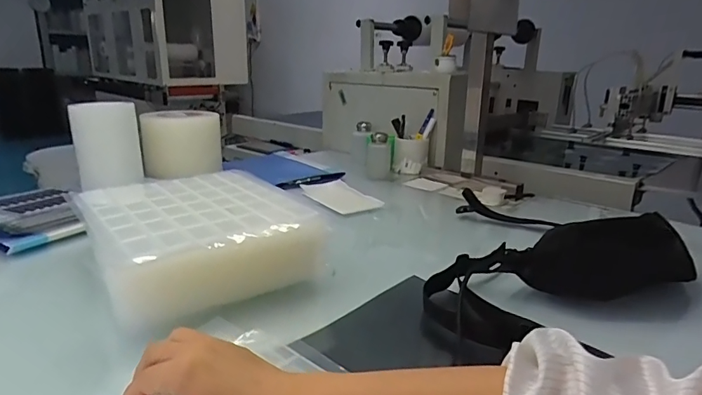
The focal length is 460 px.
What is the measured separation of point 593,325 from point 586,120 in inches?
49.76

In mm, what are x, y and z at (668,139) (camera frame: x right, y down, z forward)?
(986, -181, 1432)

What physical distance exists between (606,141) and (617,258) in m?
0.904

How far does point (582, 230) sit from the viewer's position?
23.18 inches

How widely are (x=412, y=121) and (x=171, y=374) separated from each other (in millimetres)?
1104

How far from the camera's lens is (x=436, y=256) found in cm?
98.8

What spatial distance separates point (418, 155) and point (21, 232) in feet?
2.770

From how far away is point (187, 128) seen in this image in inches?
39.41

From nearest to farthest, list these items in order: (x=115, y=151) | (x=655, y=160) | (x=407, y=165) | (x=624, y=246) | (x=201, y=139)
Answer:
1. (x=624, y=246)
2. (x=115, y=151)
3. (x=201, y=139)
4. (x=407, y=165)
5. (x=655, y=160)

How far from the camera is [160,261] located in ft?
1.504

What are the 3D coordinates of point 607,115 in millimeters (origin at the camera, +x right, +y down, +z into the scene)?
(772, -247, 1383)

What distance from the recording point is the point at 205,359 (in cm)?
31.4

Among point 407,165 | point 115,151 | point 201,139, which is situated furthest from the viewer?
point 407,165

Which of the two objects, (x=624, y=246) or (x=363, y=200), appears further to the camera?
(x=363, y=200)

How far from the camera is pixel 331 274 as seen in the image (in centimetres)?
63.0

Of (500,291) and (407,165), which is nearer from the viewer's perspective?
(500,291)

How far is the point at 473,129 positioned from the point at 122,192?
1440mm

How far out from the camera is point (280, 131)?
2.037 metres

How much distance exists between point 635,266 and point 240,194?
0.521m

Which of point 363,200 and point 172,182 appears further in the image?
point 363,200

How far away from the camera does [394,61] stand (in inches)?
64.34

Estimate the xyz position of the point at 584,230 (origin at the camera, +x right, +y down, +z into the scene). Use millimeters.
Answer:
(302, 43, 594)

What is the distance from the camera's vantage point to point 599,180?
1.068 metres
